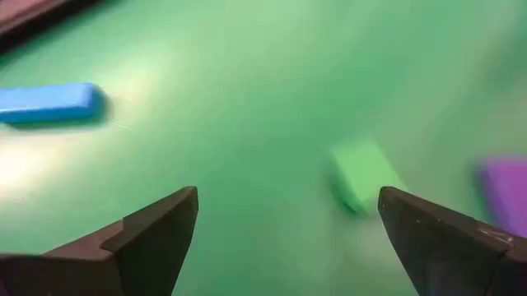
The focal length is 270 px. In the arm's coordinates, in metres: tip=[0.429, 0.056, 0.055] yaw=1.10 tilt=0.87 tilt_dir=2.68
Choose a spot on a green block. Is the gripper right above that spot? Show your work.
Green block: at (362, 176)
Where the gripper would land: (285, 228)
Error right in the image ≈ 0.042 m
Error up in the image ≈ 0.023 m
Image right, in the arm's axes = (cos(yaw), sin(yaw)) = (cos(1.10), sin(1.10)) = (0.454, 0.891)
Image up, in the arm's axes = (-sin(yaw), cos(yaw)) = (-0.891, 0.454)
Move = error right * image right + error up * image up = 0.042 * (0.454, 0.891) + 0.023 * (-0.891, 0.454) = (-0.001, 0.048) m
New position = tip + move = (0.429, 0.056) + (-0.001, 0.048) = (0.428, 0.104) m
Distance to move = sqrt((-0.001)^2 + 0.048^2) = 0.048 m
Lined up (within 0.02 m)? 0.048 >= 0.02, so no
